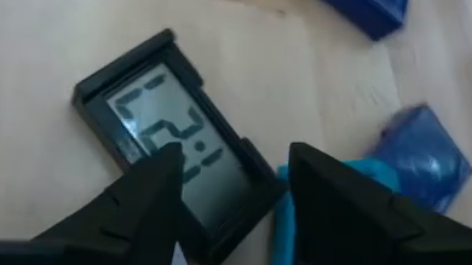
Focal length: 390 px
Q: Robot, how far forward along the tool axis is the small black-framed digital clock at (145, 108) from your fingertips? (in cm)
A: That'd be 1.2 cm.
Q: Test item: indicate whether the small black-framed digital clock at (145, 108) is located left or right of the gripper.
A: left
